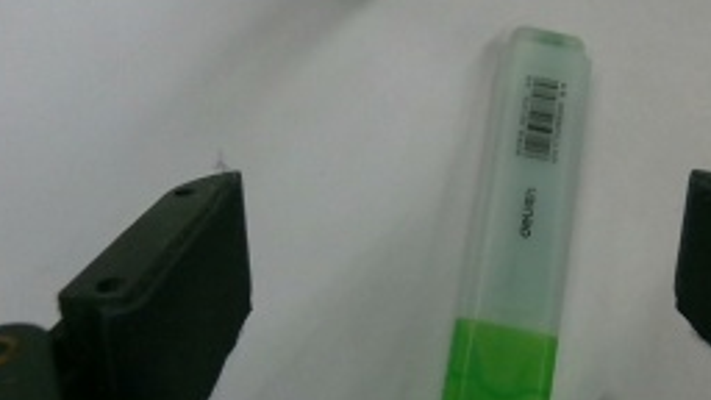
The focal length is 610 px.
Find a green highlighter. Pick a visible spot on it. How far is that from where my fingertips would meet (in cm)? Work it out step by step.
Where the fingertips would meet: at (468, 204), depth: about 11.4 cm
Green highlighter: at (495, 398), depth: about 13.4 cm
Forward = object depth - fingertip depth = 13.4 - 11.4 = 2.0 cm
Right of the fingertips: about 0.8 cm
Down from the fingertips: about 4.5 cm
Distance = sqrt(forward^2 + right^2 + down^2) = sqrt(2.0^2 + 0.8^2 + 4.5^2) = 5.0 cm
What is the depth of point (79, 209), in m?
0.160
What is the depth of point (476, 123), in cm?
17.2
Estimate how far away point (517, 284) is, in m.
0.141
